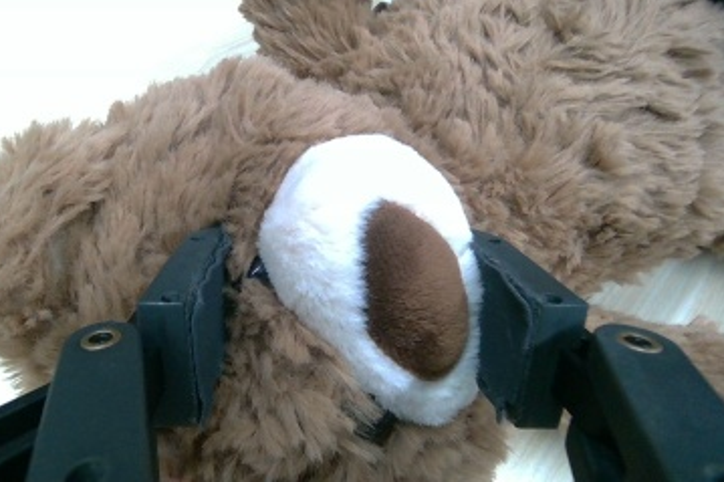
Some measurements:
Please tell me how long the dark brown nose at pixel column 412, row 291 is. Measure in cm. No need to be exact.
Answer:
3 cm
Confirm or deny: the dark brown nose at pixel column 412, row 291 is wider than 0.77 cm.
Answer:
Yes
